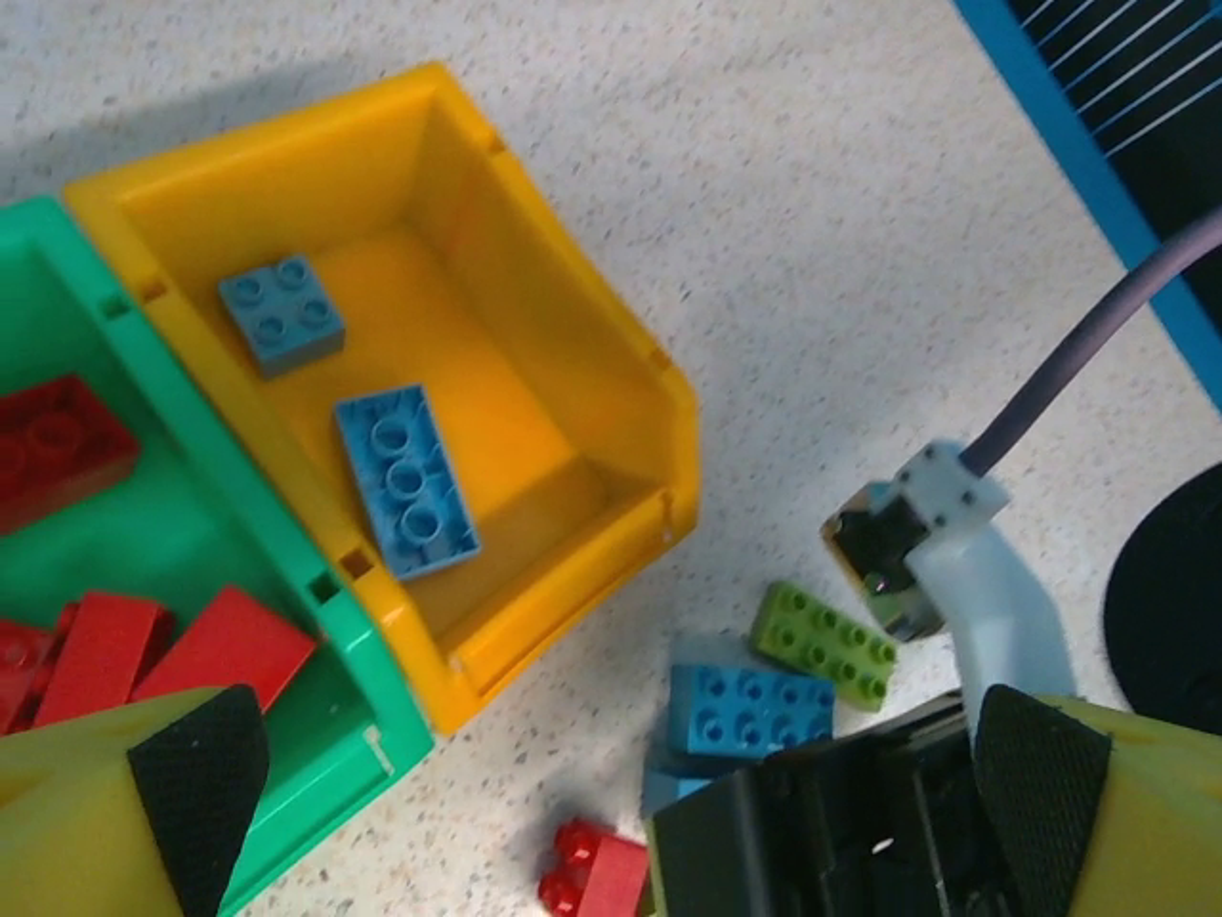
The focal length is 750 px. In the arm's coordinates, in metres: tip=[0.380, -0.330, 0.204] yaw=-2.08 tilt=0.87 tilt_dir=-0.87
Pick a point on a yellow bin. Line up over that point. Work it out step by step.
Yellow bin: pixel (575, 383)
Going straight down, the gripper lands at: (438, 717)
Gap right in the picture ≈ 0.042 m
Gap up in the picture ≈ 0.116 m
Picture right, in the arm's axes = (cos(yaw), sin(yaw)) = (cos(-2.08), sin(-2.08)) = (-0.487, -0.873)
Picture up, in the arm's axes = (-sin(yaw), cos(yaw)) = (0.873, -0.487)
Move = gap right × picture right + gap up × picture up = 0.042 × (-0.487, -0.873) + 0.116 × (0.873, -0.487) = (0.081, -0.093) m
New position = tip + move = (0.380, -0.330) + (0.081, -0.093) = (0.461, -0.423) m
Distance to move = √(0.081² + (-0.093)²) = 0.123 m
Lined up to begin with (within 0.02 m)? 0.123 ≥ 0.02, so no
